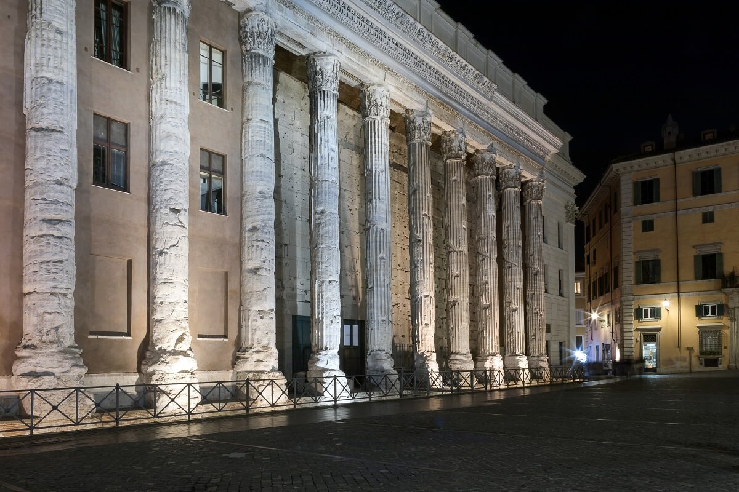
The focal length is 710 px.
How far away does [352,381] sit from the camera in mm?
20406

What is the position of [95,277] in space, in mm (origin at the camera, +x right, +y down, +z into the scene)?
(-5759, 653, 14812)

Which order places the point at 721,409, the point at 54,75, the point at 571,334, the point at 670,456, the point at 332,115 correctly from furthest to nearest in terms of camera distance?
the point at 571,334, the point at 332,115, the point at 721,409, the point at 54,75, the point at 670,456

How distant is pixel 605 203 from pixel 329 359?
40784 millimetres

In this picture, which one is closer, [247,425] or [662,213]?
[247,425]

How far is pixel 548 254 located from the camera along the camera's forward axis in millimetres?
40094

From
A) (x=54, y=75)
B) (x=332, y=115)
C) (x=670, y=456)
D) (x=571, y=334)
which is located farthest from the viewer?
(x=571, y=334)

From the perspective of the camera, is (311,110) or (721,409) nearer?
(721,409)

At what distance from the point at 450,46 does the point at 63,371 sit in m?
20.1

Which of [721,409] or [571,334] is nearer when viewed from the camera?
[721,409]

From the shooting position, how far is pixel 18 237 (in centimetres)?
1343

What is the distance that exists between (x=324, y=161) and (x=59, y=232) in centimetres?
852

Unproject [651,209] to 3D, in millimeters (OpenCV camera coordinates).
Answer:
(18519, -2403, 46281)

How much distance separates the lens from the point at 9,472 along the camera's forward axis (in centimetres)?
816

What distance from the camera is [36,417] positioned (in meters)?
12.1

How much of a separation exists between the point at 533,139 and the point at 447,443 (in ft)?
88.5

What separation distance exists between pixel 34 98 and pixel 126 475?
8568 millimetres

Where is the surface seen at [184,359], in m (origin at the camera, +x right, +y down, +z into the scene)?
(-3.97, 2.44, 15.12)

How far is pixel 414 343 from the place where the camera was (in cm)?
2383

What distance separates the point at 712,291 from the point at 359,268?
26530mm

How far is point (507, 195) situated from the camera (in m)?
32.9

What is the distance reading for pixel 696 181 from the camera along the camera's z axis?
1748 inches

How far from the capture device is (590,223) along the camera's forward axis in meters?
63.6
